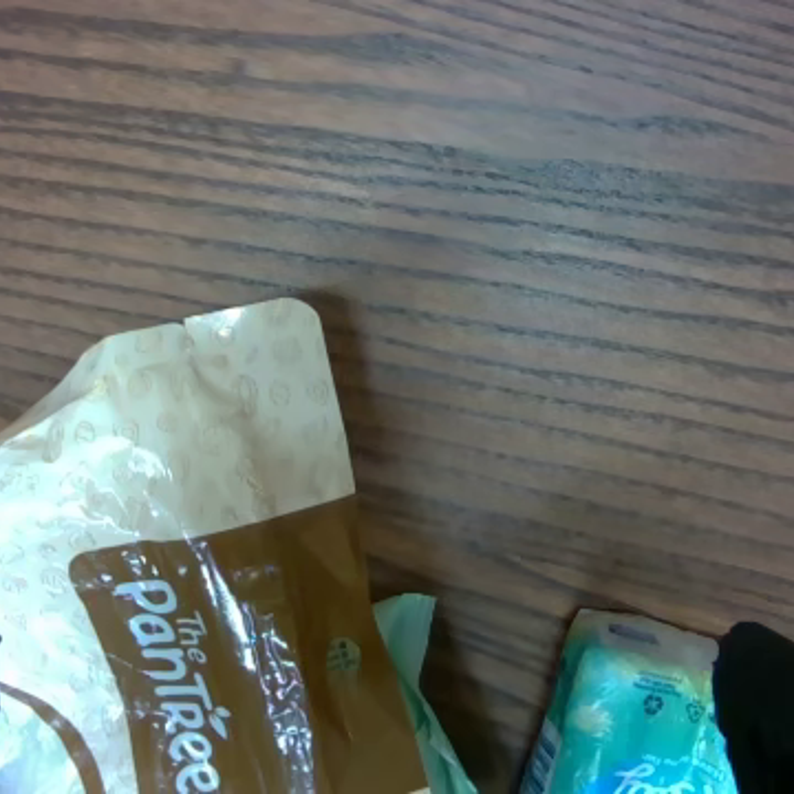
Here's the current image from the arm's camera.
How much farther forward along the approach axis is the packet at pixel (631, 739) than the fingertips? about 1.8 inches
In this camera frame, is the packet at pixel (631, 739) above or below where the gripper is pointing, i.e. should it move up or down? down
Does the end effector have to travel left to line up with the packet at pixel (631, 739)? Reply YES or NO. NO
